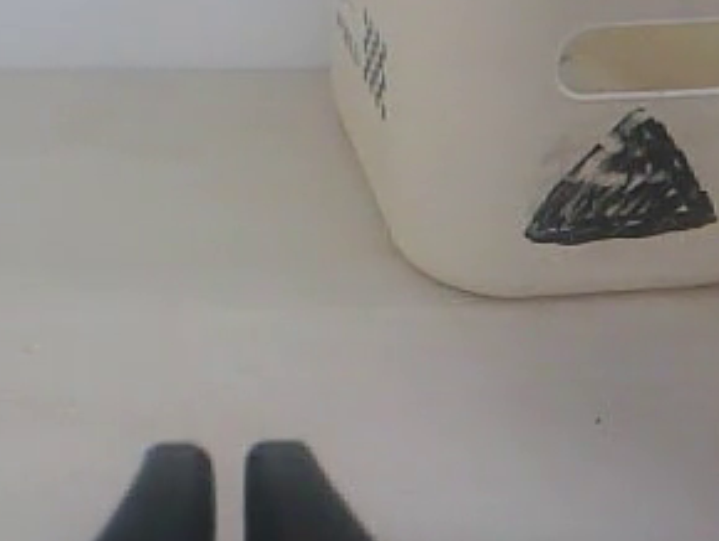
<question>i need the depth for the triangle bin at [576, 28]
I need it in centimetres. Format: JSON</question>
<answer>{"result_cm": 40.9}</answer>
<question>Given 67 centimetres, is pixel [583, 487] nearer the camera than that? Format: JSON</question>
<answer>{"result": true}</answer>
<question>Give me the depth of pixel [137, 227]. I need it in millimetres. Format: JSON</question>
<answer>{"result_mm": 527}</answer>
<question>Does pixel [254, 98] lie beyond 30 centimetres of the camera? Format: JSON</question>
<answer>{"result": true}</answer>
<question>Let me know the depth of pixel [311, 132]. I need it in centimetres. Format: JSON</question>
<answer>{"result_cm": 61.4}</answer>
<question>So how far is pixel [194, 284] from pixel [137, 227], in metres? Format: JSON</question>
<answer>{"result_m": 0.054}</answer>
